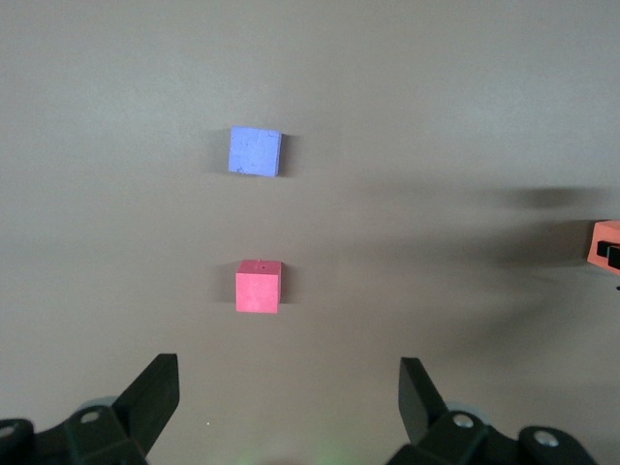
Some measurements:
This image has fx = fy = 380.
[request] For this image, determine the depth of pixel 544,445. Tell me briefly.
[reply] Its depth is about 9.4 cm.
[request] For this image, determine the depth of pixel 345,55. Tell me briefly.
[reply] Its depth is about 51.3 cm.
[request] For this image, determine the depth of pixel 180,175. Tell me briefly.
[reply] Its depth is about 54.9 cm.
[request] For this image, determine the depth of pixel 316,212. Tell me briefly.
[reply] Its depth is about 56.5 cm.
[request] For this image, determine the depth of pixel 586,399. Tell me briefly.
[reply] Its depth is about 65.3 cm.
